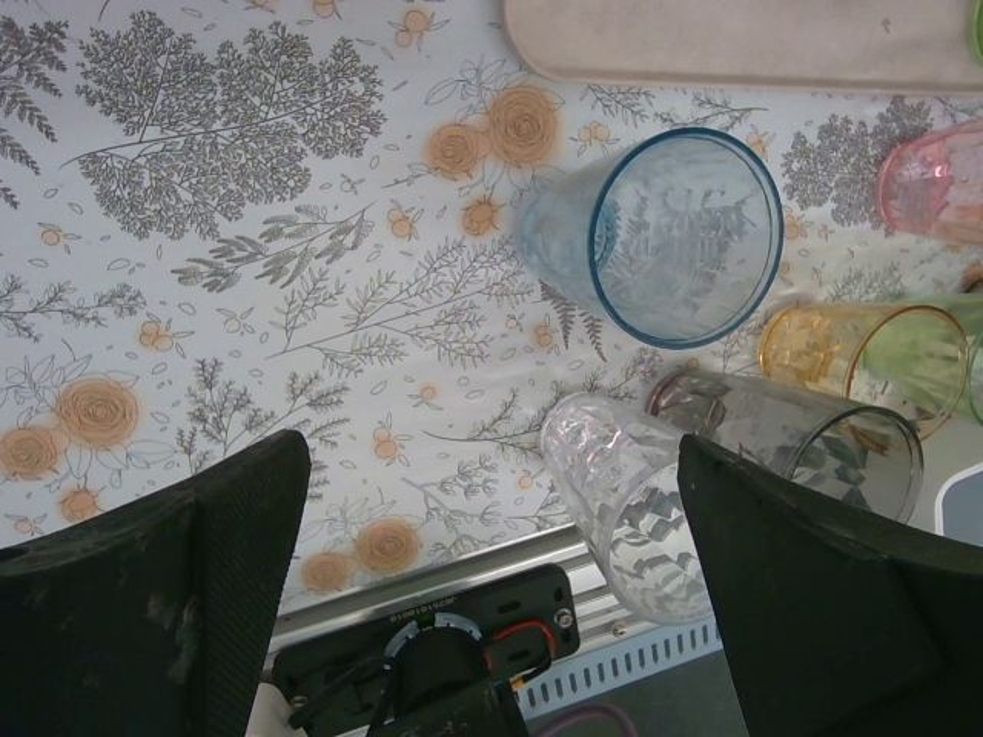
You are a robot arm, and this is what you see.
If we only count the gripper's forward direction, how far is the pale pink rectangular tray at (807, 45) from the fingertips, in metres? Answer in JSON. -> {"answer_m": 0.308}
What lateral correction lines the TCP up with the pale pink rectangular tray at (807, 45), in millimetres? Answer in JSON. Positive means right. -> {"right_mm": 192}
